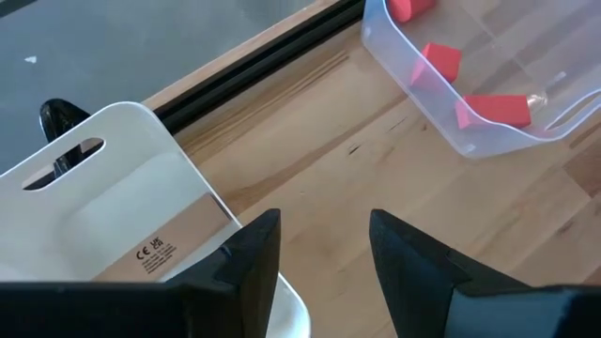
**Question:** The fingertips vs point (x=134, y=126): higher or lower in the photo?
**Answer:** In the photo, the fingertips appear lower than point (x=134, y=126).

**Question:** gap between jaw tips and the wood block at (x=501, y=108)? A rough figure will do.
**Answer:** Distance from the claw tips to the wood block at (x=501, y=108) is estimated at 0.25 m.

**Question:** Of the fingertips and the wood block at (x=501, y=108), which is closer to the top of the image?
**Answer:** The wood block at (x=501, y=108) is closer to the top edge than the fingertips.

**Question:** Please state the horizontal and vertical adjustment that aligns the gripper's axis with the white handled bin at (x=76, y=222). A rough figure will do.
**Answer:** The in-plane displacement from the gripper axis to the white handled bin at (x=76, y=222) amounts to 0.20 m to the left and 0.07 m down.

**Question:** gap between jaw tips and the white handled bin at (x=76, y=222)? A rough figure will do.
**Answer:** Distance from the claw tips to the white handled bin at (x=76, y=222) is estimated at 0.25 m.

